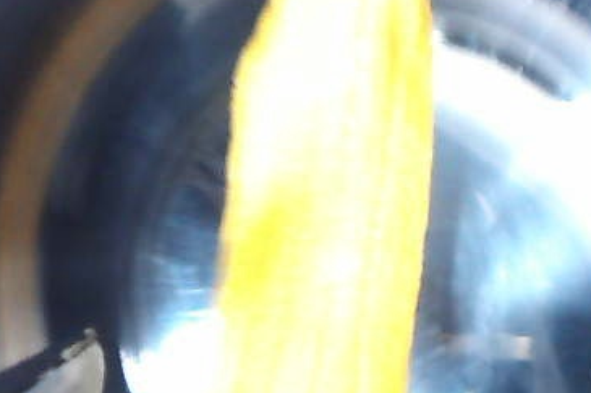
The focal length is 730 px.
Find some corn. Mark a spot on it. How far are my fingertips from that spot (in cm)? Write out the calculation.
Where the fingertips would meet: pixel (366, 351), depth ≈ 13.4 cm
Corn: pixel (318, 206), depth ≈ 16.3 cm
Forward = object depth - fingertip depth = 16.3 - 13.4 = 2.9 cm
Right of the fingertips ≈ -1.1 cm
Down from the fingertips ≈ -2.7 cm
Straight-line distance = √(forward² + right² + down²) = √(2.9² + (-1.1)² + (-2.7)²) = 4.1 cm
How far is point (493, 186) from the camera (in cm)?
22.5
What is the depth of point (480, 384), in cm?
22.4
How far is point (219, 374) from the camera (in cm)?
16.7
